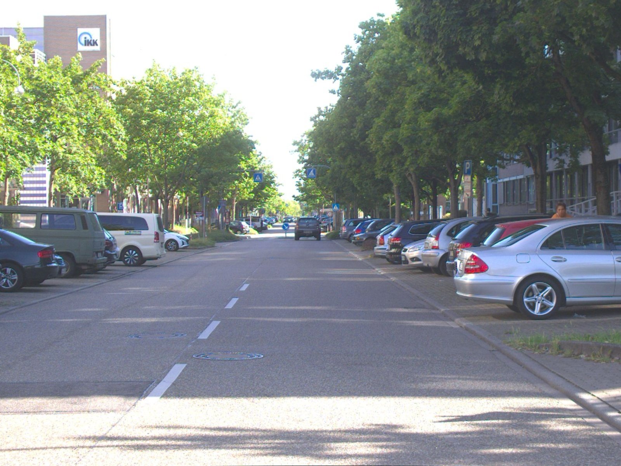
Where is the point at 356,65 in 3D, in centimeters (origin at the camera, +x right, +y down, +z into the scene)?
(221, -795, 6336)

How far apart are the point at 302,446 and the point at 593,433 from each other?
7.37 feet

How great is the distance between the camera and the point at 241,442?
30.2 ft

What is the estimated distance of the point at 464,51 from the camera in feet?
91.8

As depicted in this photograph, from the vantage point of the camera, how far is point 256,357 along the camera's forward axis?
1481 centimetres

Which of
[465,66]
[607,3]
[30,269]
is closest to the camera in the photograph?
[607,3]

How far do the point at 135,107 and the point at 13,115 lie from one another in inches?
1079

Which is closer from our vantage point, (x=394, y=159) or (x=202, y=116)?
(x=394, y=159)

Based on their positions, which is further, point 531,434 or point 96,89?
point 96,89

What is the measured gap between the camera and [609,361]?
13661 mm

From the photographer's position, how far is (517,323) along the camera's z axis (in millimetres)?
19217

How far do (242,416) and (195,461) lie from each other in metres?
1.98

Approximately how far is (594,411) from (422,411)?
142 cm

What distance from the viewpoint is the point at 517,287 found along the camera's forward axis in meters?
19.3

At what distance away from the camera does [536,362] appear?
14.2 metres

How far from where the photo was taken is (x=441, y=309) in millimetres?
23019

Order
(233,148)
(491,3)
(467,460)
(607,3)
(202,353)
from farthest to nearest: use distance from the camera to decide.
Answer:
1. (233,148)
2. (491,3)
3. (607,3)
4. (202,353)
5. (467,460)

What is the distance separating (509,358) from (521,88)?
2057cm

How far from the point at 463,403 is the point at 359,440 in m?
2.29

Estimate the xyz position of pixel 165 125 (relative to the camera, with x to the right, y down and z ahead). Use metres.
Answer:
(-8.06, -5.92, 73.83)

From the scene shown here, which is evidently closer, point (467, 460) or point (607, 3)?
point (467, 460)

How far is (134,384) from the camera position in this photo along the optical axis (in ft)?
40.3

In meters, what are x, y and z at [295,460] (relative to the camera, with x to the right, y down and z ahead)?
(-0.10, 1.43, 8.45)
